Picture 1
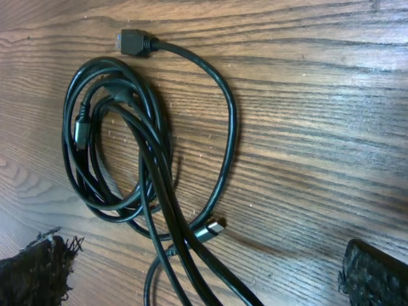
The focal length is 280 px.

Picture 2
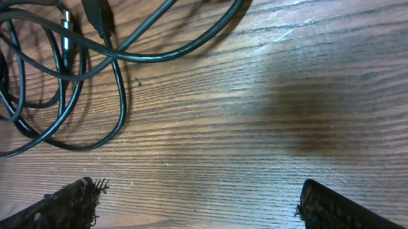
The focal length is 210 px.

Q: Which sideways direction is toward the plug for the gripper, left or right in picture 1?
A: Left.
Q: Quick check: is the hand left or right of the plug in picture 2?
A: Right.
